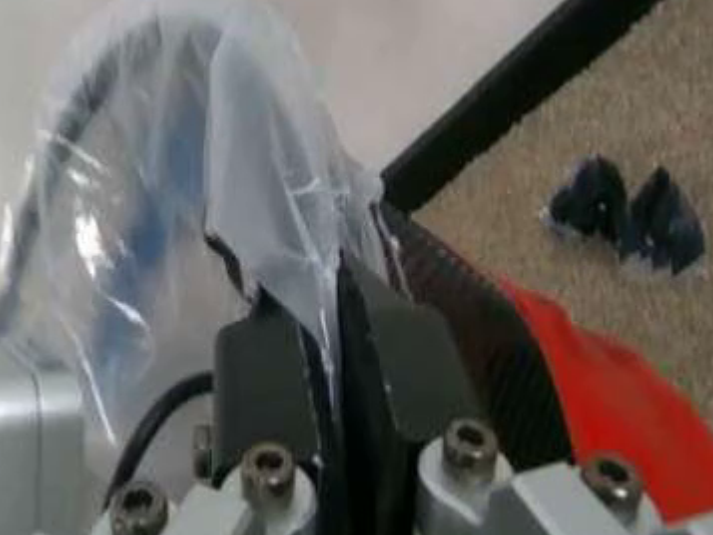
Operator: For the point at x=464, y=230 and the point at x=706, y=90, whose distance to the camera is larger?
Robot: point at x=464, y=230
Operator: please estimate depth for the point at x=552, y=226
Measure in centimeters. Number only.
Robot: 53.0
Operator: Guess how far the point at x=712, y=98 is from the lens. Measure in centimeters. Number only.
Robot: 47.7
